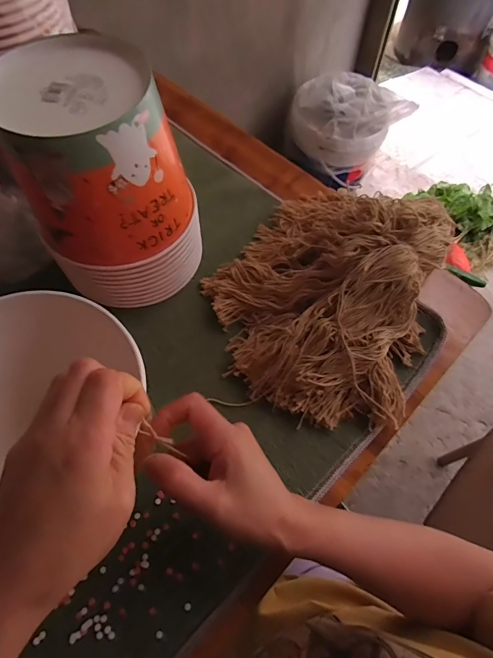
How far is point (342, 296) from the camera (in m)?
0.377
